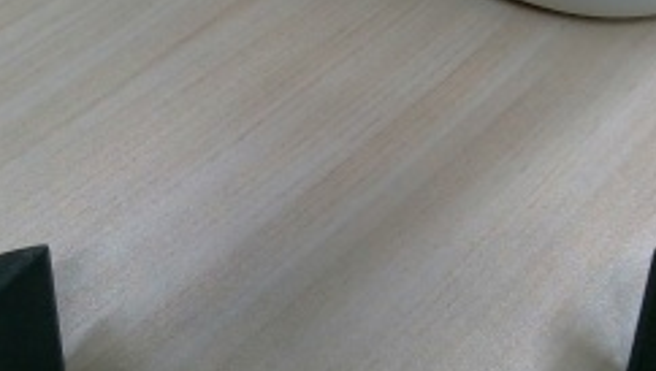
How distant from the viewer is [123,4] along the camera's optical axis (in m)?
0.140

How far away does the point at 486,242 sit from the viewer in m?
0.113

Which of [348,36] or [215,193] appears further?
[348,36]

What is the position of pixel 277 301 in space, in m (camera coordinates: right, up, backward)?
(-0.009, -0.021, -0.105)

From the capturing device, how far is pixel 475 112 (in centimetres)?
12.8

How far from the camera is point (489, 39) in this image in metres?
0.139

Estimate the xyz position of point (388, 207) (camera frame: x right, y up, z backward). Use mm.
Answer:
(12, -4, -116)

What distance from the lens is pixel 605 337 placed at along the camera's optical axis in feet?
0.343

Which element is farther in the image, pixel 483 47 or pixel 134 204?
pixel 483 47

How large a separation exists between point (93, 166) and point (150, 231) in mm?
20

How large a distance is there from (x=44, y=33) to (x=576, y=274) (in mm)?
124

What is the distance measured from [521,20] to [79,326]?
0.117 meters

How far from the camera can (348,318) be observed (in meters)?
0.104

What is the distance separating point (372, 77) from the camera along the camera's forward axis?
132mm

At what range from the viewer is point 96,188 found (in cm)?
11.4

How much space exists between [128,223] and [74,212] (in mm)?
11

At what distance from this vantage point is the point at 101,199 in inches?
4.46

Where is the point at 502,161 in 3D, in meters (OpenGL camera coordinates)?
(0.035, 0.005, -0.122)

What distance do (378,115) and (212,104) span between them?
35mm
